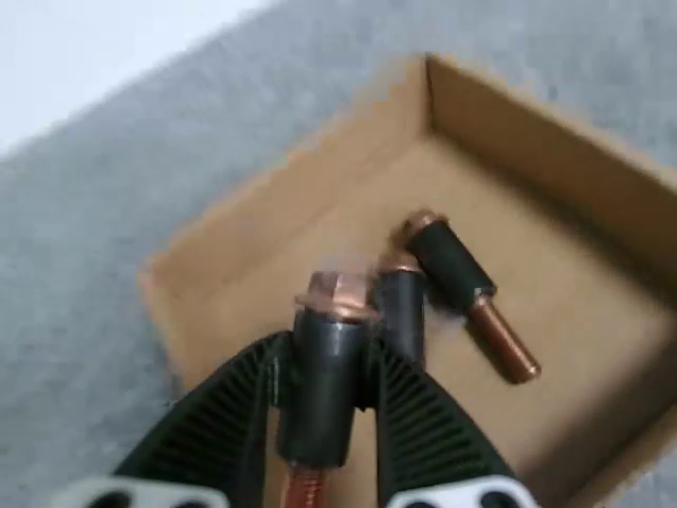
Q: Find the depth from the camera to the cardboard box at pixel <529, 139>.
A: roughly 18.1 cm
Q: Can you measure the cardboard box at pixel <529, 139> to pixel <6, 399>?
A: roughly 25.7 cm
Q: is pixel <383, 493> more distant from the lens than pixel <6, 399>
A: no
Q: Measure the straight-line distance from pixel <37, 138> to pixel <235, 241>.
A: roughly 23.3 cm
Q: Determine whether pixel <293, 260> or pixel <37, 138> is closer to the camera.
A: pixel <293, 260>
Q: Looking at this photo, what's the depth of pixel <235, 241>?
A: roughly 20.2 cm
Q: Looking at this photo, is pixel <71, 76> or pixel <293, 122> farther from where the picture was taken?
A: pixel <71, 76>
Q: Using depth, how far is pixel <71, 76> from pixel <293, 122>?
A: roughly 17.6 cm
